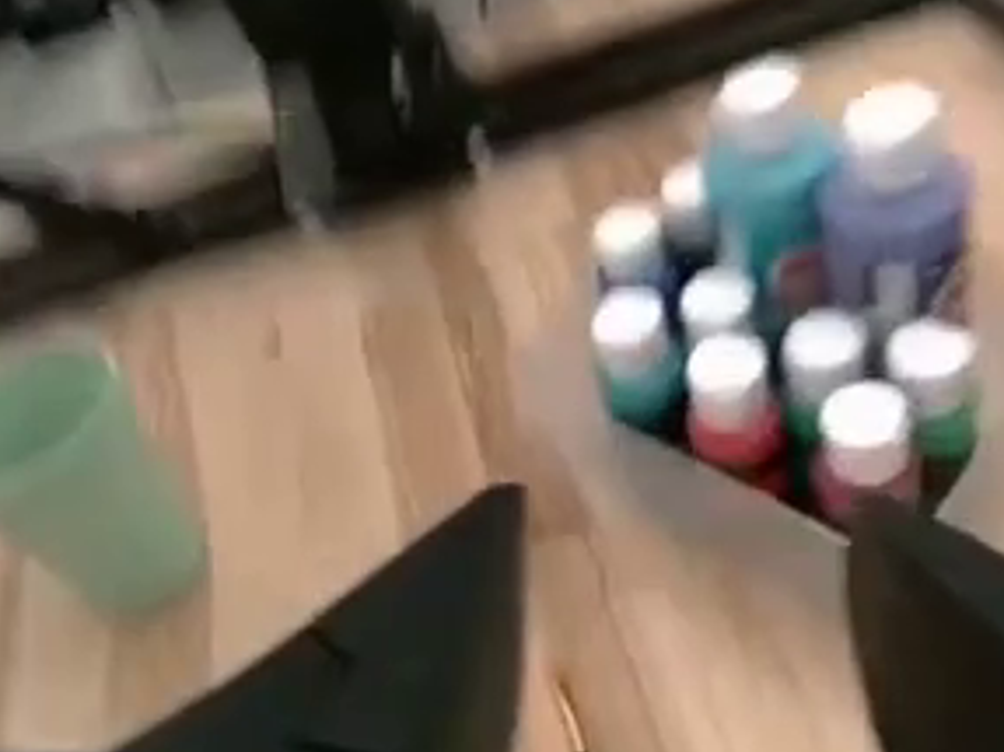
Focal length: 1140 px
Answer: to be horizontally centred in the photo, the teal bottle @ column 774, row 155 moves left.
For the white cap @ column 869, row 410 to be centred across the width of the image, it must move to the left.
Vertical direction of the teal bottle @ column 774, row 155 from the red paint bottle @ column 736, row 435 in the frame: up
